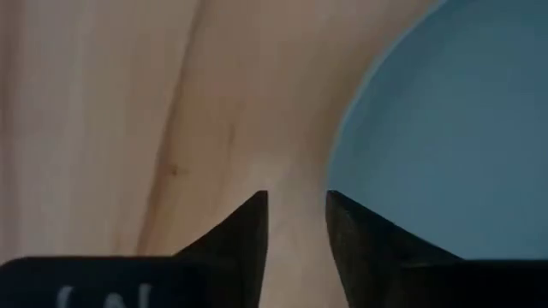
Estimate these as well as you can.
Relative to the camera, the spot at pixel column 438, row 14 sits at a depth of 12 centimeters.
Out of the spot at pixel column 492, row 242 and the spot at pixel column 523, row 74, closest to the camera is the spot at pixel column 523, row 74.
Comparing the spot at pixel column 32, row 18 and the spot at pixel column 235, row 275, the more distant object is the spot at pixel column 32, row 18.
